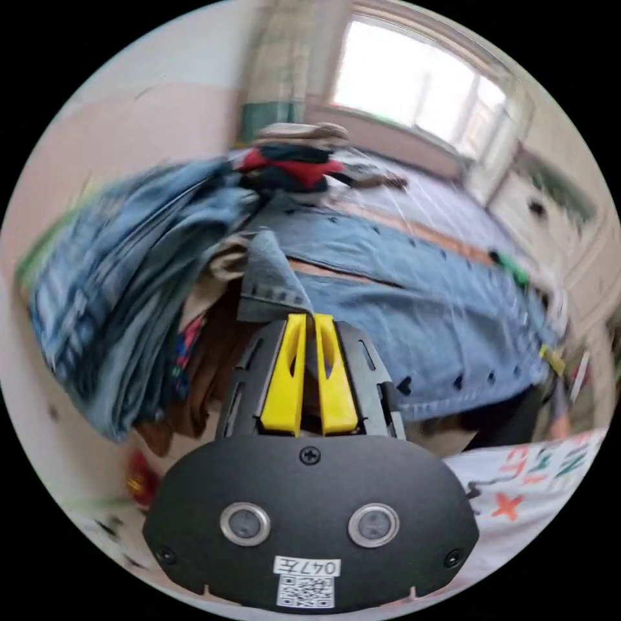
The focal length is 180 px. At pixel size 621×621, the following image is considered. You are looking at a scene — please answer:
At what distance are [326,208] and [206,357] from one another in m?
1.023

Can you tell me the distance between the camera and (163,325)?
0.287m

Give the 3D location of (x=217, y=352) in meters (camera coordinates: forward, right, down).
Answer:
(0.471, -0.269, 0.100)

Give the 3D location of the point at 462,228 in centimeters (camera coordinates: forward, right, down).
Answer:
(136.2, 153.9, -90.5)

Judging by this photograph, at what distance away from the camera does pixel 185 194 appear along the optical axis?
0.249m

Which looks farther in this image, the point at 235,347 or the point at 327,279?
the point at 327,279

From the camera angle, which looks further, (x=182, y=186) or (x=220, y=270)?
(x=220, y=270)

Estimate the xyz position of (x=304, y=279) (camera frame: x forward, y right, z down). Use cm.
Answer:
(67.1, -3.1, -14.0)

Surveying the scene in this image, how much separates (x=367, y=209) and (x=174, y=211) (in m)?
1.196

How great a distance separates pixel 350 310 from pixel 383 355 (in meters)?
0.190

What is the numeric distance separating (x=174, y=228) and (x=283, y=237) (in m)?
0.619

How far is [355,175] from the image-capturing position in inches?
48.77

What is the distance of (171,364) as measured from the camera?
320 millimetres

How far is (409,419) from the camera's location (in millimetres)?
472

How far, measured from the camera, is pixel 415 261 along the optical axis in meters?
0.840

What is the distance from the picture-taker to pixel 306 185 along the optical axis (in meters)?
0.854

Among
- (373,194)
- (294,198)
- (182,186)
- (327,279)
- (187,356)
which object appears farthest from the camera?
(373,194)

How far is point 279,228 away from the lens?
835 millimetres

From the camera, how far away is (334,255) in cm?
75.9

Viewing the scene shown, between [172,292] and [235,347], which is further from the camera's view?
[235,347]

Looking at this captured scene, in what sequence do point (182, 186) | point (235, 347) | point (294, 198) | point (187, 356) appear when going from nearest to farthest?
point (182, 186) → point (187, 356) → point (235, 347) → point (294, 198)

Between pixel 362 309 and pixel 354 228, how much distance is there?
20.61 inches

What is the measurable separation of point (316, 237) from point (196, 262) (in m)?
0.616
